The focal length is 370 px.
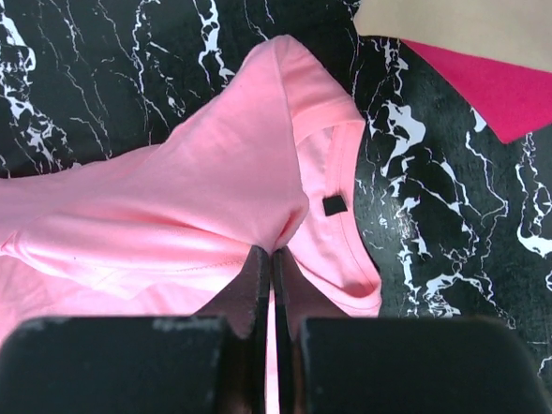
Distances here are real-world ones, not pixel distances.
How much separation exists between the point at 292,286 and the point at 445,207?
23.4 cm

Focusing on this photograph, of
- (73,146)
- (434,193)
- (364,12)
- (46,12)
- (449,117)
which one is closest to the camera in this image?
(364,12)

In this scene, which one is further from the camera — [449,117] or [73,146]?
[73,146]

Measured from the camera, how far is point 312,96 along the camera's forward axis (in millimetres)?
269

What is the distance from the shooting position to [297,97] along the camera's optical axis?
0.882ft

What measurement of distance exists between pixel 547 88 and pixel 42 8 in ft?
1.284

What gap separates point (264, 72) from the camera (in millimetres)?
209

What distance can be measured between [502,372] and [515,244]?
30.9 centimetres

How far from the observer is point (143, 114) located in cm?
33.0

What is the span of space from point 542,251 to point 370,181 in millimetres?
144

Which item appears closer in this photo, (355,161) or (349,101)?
(349,101)

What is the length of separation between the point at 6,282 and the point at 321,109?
46.2 centimetres

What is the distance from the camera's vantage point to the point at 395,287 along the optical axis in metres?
0.329

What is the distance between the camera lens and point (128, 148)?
0.347 meters

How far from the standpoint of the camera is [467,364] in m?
0.032

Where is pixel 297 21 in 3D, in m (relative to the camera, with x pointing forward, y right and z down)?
(0.269, 0.016, -0.138)

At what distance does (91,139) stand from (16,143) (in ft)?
0.317

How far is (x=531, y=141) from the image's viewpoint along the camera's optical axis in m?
0.259

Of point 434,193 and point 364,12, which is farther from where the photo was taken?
point 434,193

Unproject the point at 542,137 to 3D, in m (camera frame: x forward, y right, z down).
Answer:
(0.256, 0.188, -0.049)

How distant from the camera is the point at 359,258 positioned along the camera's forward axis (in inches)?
12.73

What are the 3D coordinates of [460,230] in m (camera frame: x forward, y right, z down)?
(0.296, 0.150, 0.019)

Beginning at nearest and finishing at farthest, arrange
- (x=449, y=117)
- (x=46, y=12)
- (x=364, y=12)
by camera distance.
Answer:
(x=364, y=12)
(x=449, y=117)
(x=46, y=12)
